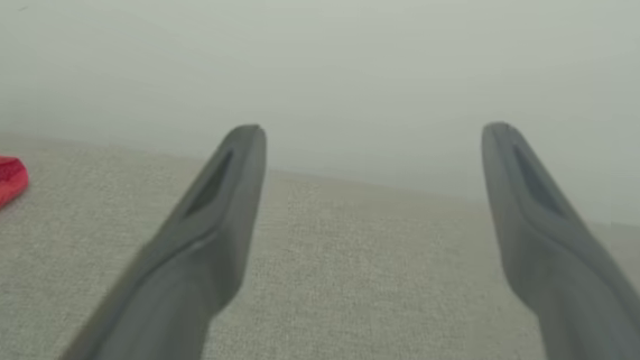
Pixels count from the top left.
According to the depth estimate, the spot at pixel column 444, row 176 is 70 centimeters from the camera.
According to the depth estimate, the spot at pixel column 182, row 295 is 8 centimeters from the camera.
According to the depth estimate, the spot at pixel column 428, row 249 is 41 centimeters from the camera.
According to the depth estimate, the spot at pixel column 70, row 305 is 32 centimeters from the camera.
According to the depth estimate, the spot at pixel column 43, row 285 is 33 centimeters from the camera.
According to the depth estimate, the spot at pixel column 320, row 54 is 63 centimeters from the camera.
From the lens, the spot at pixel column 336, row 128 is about 67 centimeters away.
